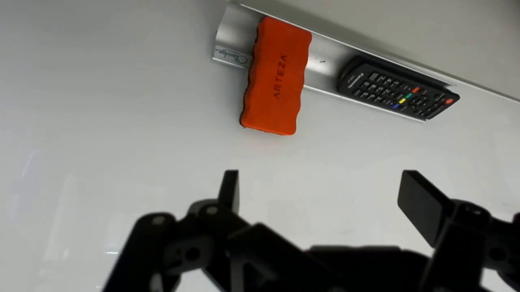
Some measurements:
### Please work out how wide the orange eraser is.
5.7 cm

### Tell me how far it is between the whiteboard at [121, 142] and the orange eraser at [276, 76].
16.2 cm

